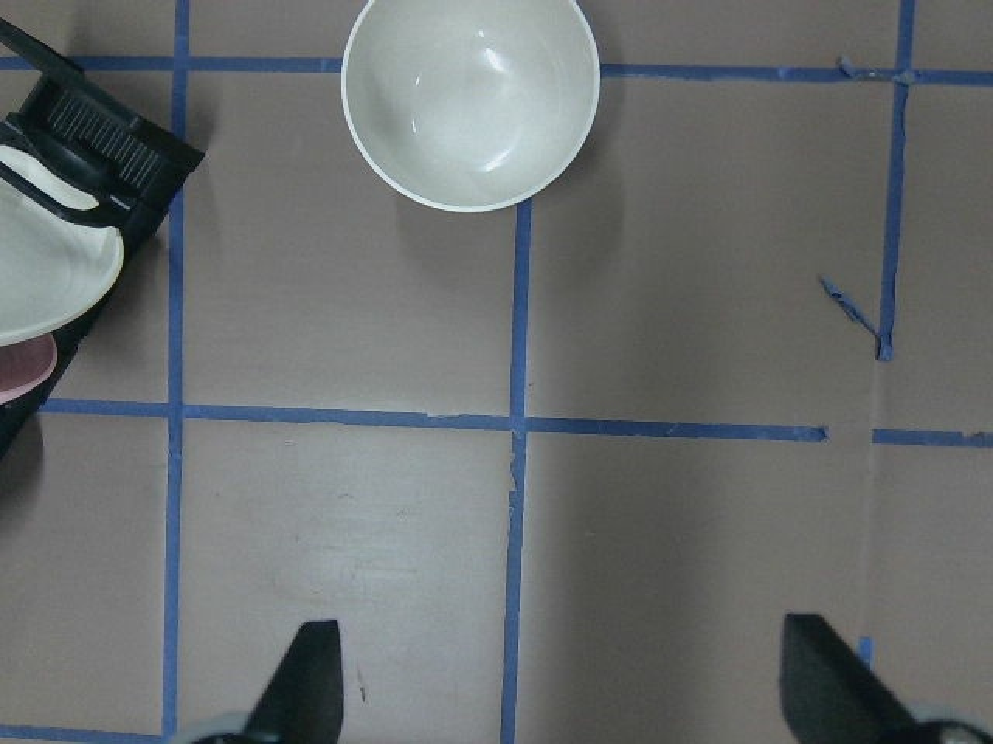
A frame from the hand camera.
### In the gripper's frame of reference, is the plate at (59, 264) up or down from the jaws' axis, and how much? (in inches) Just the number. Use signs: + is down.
-3.7

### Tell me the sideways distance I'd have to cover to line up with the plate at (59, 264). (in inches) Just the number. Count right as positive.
-11.7

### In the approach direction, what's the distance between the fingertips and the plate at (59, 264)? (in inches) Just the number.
12.2

